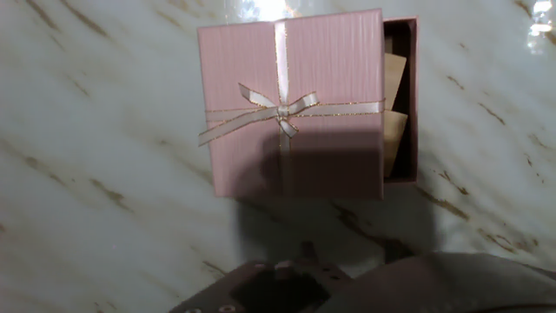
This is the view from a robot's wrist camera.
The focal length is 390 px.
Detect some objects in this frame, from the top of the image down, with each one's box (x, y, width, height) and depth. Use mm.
- pink gift box: [198, 10, 186, 189]; 317 mm
- beige paper card: [384, 37, 10, 17]; 395 mm
- beige paper card: [385, 53, 22, 57]; 352 mm
- beige paper card: [384, 111, 23, 66]; 351 mm

